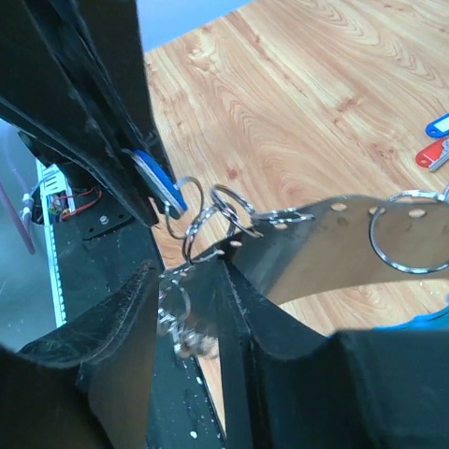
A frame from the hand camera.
To push the red-tagged key near (429, 153) away from the gripper, which side of it should your hand go on, left or right, as seen from the camera?
=> left
Would the red-tagged key near (429, 153) mostly fit inside a crop of the image's right half?
=> yes
